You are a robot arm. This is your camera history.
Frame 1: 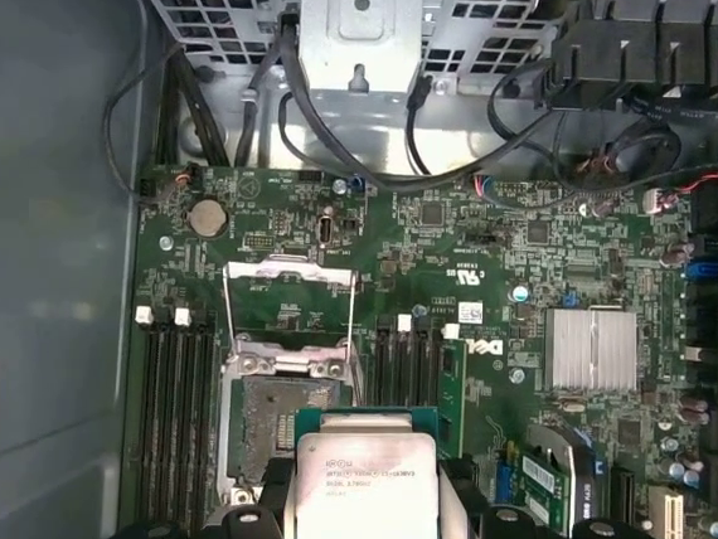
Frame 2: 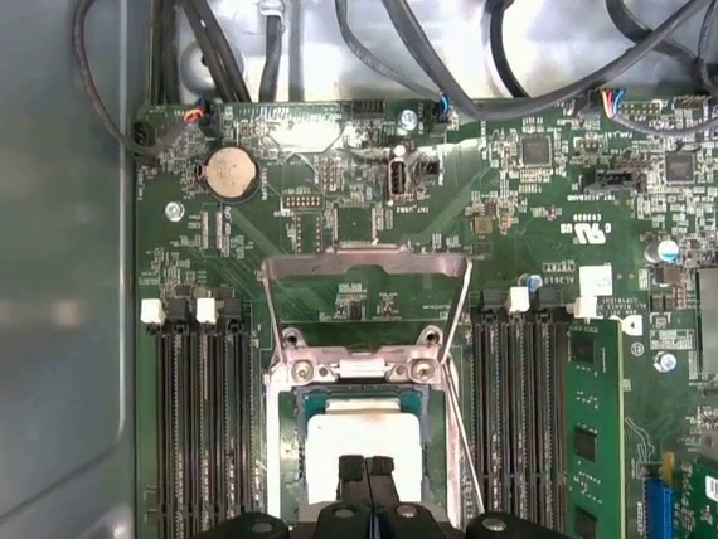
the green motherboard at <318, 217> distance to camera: 0.201 m
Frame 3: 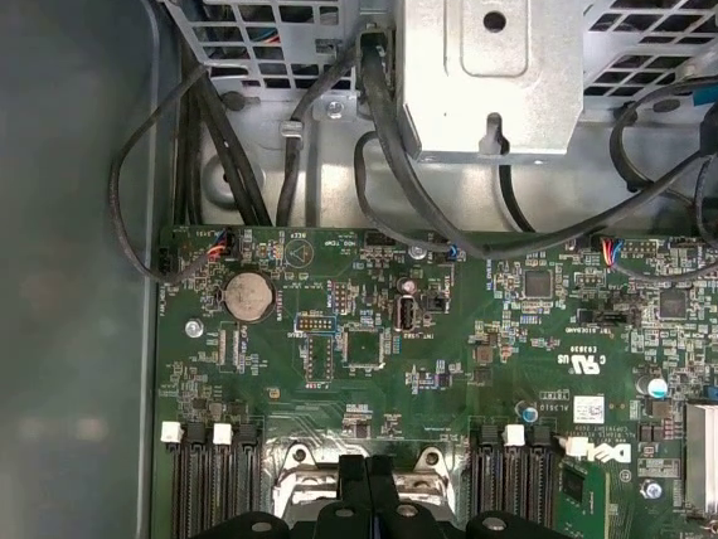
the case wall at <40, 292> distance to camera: 0.130 m
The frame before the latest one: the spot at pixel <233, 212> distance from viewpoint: 0.200 m
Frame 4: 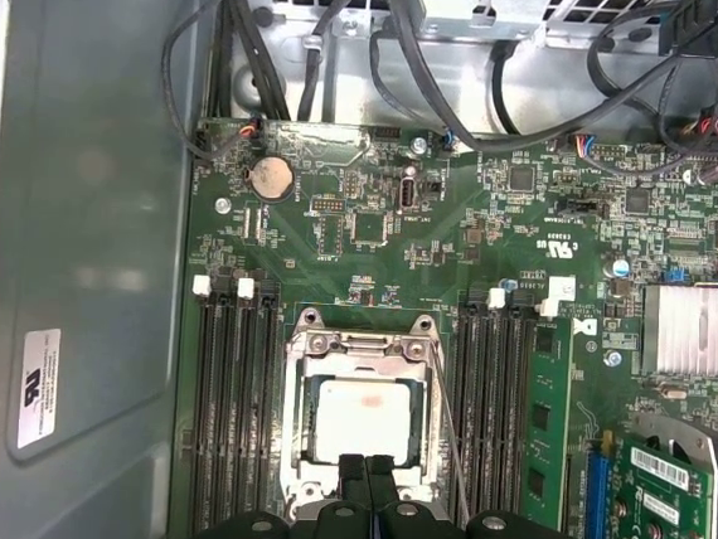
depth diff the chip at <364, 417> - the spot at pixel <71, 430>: 0.085 m
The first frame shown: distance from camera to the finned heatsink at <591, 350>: 0.261 m
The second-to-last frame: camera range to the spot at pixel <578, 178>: 0.233 m
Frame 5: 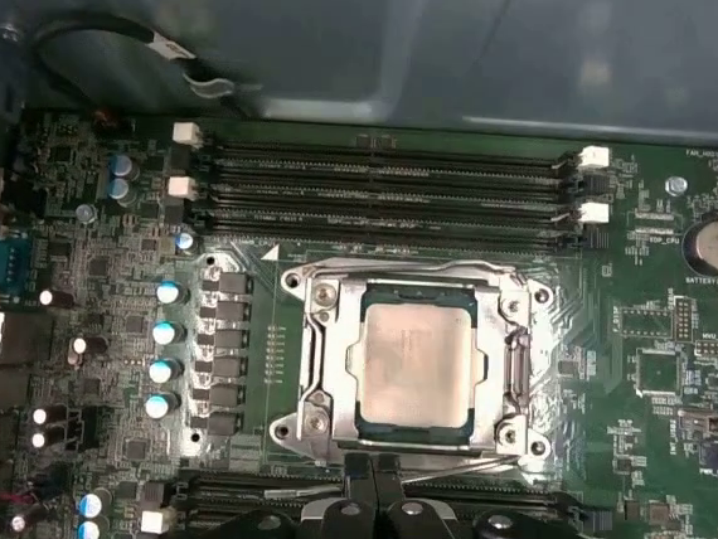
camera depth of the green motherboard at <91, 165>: 0.191 m
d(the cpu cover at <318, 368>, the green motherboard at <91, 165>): 0.118 m
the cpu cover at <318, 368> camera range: 0.179 m
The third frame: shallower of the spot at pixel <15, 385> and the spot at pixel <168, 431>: the spot at pixel <15, 385>
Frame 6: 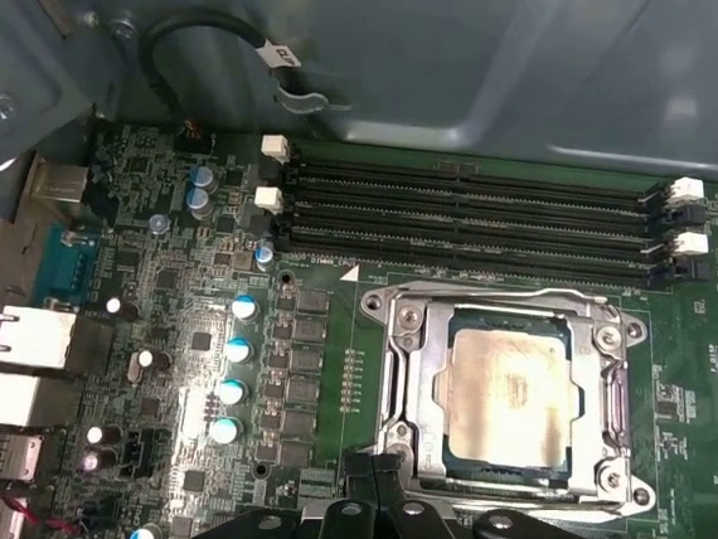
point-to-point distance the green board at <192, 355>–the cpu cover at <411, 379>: 0.076 m
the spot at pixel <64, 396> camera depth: 0.152 m
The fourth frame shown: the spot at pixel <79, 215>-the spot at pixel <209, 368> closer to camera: the spot at pixel <79, 215>
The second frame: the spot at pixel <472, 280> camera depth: 0.200 m
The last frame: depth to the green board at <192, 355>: 0.170 m
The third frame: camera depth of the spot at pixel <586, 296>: 0.216 m
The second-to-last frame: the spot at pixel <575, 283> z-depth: 0.192 m
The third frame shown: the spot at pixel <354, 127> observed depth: 0.232 m
